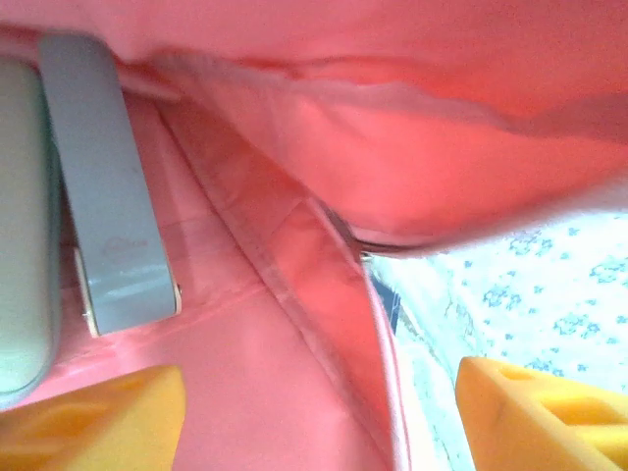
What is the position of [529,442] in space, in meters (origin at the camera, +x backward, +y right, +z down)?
(-0.064, 0.036, 0.035)

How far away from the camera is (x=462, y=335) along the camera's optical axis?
1.566 ft

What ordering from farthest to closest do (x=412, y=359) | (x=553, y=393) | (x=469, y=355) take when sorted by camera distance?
(x=469, y=355), (x=412, y=359), (x=553, y=393)

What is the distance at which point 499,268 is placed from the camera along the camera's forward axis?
19.22 inches

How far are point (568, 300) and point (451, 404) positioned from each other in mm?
191

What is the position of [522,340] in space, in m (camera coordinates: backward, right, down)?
(-0.510, 0.278, 0.140)

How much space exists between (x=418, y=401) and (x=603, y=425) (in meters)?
0.36

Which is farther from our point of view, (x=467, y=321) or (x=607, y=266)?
(x=467, y=321)

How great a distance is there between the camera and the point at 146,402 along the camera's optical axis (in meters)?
0.08

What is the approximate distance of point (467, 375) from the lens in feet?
0.29

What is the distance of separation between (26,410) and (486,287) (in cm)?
52.4

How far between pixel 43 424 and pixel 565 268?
505 mm

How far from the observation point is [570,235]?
42.6cm

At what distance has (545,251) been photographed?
1.470 ft

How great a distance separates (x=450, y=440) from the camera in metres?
0.40

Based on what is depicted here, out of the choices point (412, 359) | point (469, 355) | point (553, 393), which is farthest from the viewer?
point (469, 355)

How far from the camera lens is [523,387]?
74mm

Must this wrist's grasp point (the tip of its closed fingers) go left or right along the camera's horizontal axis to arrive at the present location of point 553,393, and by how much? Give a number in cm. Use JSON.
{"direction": "right", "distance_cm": 4.4}

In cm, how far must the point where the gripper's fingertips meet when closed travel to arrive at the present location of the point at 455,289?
45.1

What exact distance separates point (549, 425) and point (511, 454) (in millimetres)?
13

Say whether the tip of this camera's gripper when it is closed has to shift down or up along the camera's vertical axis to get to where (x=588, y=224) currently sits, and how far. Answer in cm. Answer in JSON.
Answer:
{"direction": "up", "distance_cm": 4.8}

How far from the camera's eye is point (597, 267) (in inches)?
16.61

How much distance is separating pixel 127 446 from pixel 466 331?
1.578 feet

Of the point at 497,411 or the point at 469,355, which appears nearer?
the point at 497,411

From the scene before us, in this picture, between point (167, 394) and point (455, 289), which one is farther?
point (455, 289)

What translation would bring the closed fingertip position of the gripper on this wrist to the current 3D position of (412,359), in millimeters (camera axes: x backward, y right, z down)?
(-308, 101, 95)

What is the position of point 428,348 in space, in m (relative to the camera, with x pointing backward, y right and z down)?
(-0.424, 0.125, 0.125)
